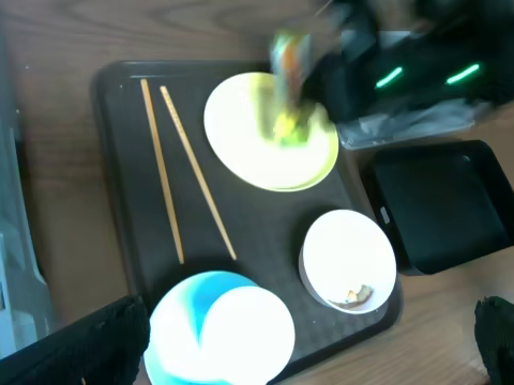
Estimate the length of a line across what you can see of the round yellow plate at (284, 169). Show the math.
Physical span ≈ 18.4 cm
Edges: (210, 97), (328, 172)
Span in pixels = sqrt((328 - 210)^2 + (172 - 97)^2) = 140 px
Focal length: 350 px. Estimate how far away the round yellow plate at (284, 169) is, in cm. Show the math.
Distance from the camera = focal length * physical span / span in pixels = 350 * 18.4 / 140 = 46.0 cm
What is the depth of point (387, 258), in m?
0.43
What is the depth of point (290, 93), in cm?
36.9
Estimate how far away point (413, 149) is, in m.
0.55
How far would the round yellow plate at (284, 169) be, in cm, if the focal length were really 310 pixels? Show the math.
Distance from the camera = focal length * physical span / span in pixels = 310 * 18.4 / 140 = 40.7 cm
